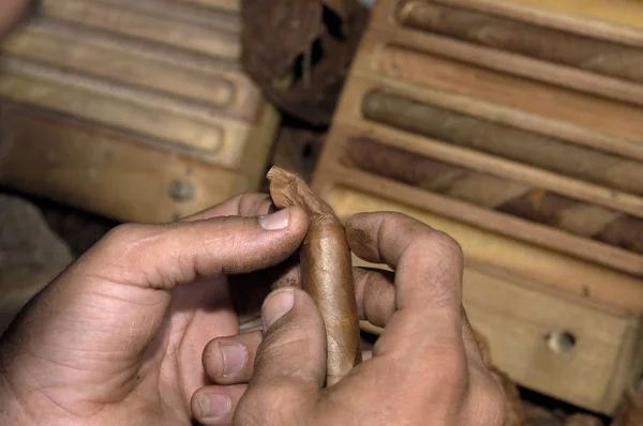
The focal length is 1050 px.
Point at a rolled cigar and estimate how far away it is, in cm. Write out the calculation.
Location: (324, 272)
Opposite edges: (292, 173), (352, 368)
Span in pixels = √((352 − 292)² + (368 − 173)²) = 204 px
Actual span ≈ 7.6 cm
Depth = focal length × actual span / span in pixels = 1050 × 7.6 / 204 = 39.1 cm
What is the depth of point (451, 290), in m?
0.37
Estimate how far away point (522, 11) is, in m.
0.57
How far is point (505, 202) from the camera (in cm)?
55.7
